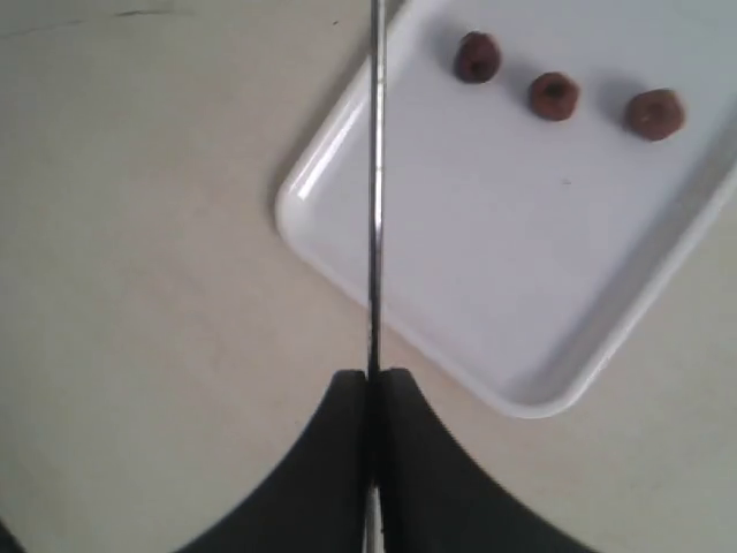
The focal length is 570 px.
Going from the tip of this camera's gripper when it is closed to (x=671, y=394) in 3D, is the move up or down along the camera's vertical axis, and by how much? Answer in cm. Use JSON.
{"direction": "down", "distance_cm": 3.3}

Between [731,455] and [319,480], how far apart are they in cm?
26.3

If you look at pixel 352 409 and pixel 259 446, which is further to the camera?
pixel 259 446

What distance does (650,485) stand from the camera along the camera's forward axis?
10.71 inches

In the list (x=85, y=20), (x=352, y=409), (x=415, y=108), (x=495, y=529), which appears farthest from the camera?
(x=85, y=20)

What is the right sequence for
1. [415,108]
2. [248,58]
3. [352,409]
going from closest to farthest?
1. [352,409]
2. [415,108]
3. [248,58]

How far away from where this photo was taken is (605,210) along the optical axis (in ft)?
0.953

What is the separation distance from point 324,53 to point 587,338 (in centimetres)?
22.3

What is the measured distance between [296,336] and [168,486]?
0.411 ft

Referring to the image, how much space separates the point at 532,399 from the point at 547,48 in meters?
0.185

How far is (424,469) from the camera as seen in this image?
79 mm

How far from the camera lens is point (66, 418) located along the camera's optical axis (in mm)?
381

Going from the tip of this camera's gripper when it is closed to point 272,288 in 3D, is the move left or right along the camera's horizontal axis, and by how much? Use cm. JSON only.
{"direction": "left", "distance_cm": 5.9}

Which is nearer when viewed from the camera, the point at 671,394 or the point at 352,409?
the point at 352,409

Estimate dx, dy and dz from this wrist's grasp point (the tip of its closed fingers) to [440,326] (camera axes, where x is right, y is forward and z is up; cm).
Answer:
(3.9, 18.9, -0.6)

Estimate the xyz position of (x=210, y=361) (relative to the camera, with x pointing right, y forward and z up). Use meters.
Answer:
(-0.097, 0.352, -0.066)

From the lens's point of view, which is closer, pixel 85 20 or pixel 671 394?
pixel 671 394

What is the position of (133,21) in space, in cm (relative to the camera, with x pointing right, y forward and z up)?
(-16.0, 39.4, 16.0)

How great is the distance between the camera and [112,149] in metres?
0.390

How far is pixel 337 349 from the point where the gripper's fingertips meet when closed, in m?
0.209

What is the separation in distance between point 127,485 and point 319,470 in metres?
0.339

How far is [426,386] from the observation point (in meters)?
0.310

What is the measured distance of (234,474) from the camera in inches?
13.40

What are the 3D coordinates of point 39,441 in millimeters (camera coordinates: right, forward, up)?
(-220, 386, -126)

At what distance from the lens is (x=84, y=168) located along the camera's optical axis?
39.5 cm

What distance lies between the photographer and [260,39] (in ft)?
1.190

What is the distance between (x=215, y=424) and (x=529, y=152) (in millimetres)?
242
